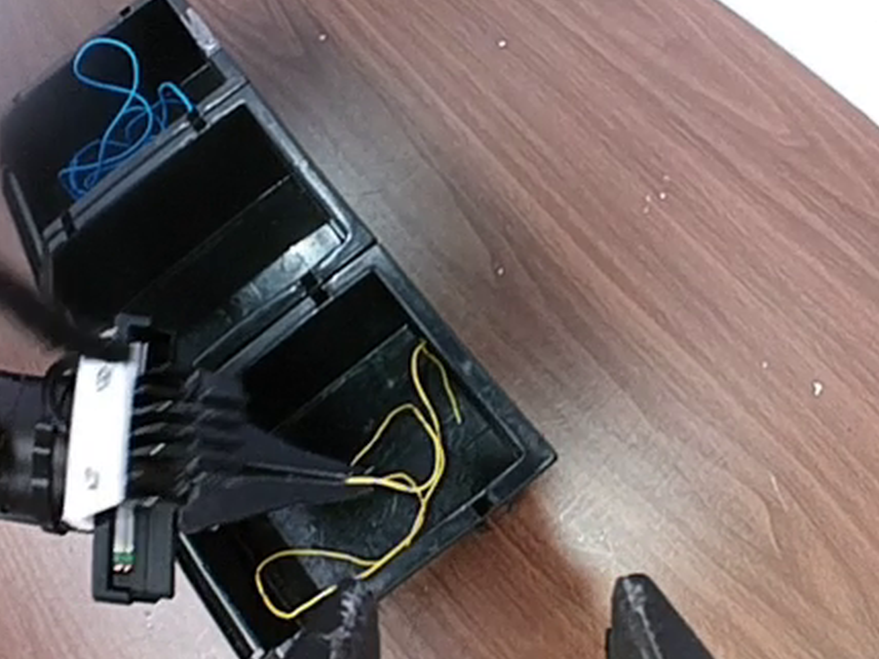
Question: For the next grasp on the black three-compartment bin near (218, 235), shift left or shift right?
Options: right | left
Answer: left

Question: How far forward along the tool axis does the black three-compartment bin sit relative to the gripper's fingertips?
Options: 84 inches | 23 inches | 12 inches | 44 inches
Answer: 12 inches

